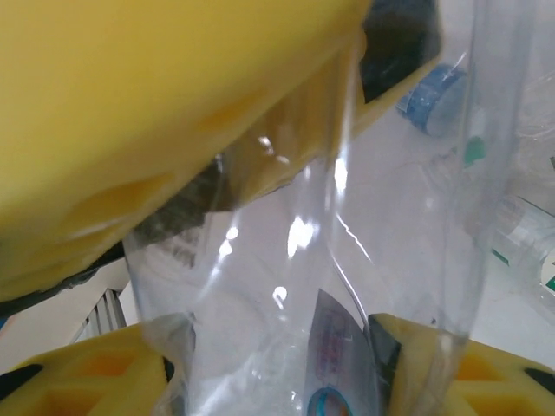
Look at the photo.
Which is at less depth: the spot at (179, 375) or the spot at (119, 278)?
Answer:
the spot at (179, 375)
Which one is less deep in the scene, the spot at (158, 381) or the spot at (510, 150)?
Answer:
the spot at (158, 381)
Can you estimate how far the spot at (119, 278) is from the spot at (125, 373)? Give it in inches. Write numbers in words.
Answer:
twenty-eight inches
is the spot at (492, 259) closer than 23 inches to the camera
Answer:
yes
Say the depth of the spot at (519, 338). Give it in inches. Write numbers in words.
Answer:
nine inches
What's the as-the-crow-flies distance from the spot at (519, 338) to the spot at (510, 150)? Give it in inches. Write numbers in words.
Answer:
six inches
